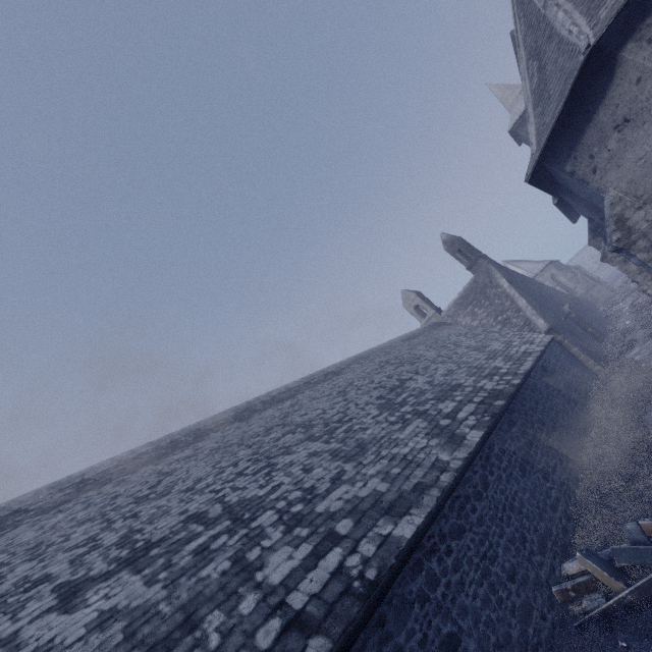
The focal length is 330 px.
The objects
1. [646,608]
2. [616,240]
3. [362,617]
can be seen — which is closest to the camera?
[362,617]

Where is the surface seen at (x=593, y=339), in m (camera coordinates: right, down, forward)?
(16.62, 0.85, 20.27)

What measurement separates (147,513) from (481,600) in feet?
21.4

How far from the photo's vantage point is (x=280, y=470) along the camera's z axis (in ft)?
25.8

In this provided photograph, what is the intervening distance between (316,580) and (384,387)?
858 cm

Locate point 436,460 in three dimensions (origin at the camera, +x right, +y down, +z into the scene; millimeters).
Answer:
(2392, 2921, 7055)

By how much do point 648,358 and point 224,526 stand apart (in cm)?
1635

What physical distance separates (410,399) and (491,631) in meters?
6.46

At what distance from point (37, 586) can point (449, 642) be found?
650 cm

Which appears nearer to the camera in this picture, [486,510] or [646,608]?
[646,608]

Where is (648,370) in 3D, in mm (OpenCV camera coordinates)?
(11444, 1573, 11570)

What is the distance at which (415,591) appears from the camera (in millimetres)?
4703

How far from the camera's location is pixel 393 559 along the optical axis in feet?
15.4

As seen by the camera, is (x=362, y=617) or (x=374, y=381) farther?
(x=374, y=381)

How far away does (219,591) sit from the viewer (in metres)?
4.64

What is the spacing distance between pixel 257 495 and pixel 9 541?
5.26 metres

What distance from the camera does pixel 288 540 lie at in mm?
5410

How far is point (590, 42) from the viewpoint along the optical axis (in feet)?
23.0

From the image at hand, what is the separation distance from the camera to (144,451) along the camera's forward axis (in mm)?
10297

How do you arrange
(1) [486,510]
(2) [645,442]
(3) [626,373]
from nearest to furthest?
(1) [486,510]
(2) [645,442]
(3) [626,373]

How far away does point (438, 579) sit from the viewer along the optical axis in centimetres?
499

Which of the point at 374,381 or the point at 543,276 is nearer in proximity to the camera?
the point at 374,381

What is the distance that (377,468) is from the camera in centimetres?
720
